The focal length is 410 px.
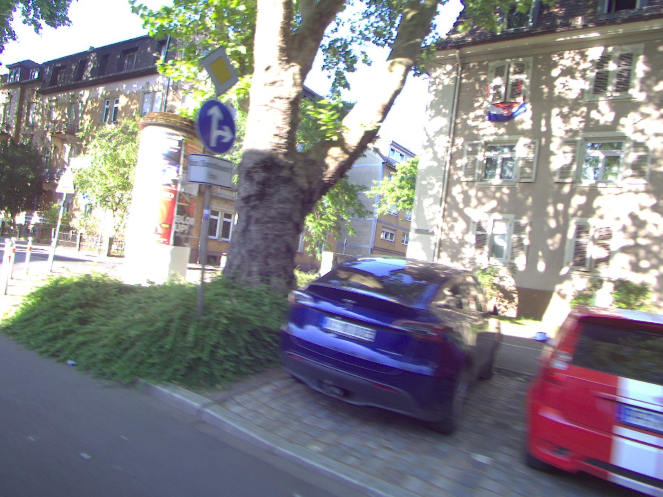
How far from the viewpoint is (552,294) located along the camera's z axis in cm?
1463

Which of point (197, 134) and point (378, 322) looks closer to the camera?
point (378, 322)

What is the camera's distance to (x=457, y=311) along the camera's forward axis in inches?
166

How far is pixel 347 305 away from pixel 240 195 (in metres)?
3.46

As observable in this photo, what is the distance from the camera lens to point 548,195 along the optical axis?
49.4 feet

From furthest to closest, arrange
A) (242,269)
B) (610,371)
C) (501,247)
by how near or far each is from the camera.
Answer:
1. (501,247)
2. (242,269)
3. (610,371)

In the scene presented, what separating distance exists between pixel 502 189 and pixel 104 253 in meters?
22.1

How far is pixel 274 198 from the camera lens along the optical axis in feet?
21.0

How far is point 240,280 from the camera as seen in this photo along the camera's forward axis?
6.17 m

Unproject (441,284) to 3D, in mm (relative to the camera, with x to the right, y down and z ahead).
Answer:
(1086, 347, 4083)

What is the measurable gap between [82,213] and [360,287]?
2722cm

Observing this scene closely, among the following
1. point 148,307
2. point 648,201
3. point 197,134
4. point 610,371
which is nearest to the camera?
point 610,371

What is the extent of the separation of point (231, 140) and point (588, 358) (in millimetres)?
4073

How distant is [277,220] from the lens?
21.0 feet

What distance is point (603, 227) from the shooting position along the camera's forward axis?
46.3ft

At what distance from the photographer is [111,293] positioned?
622 centimetres

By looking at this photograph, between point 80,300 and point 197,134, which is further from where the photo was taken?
point 80,300

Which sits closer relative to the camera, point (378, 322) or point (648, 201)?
point (378, 322)

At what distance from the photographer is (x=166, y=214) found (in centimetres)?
912

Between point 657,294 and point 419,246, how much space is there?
7.91 meters

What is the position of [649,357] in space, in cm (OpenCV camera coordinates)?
(232, 77, 302)

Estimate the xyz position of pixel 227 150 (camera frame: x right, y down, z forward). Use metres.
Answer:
(-1.21, -1.10, 4.78)

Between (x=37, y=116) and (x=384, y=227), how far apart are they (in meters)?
33.3
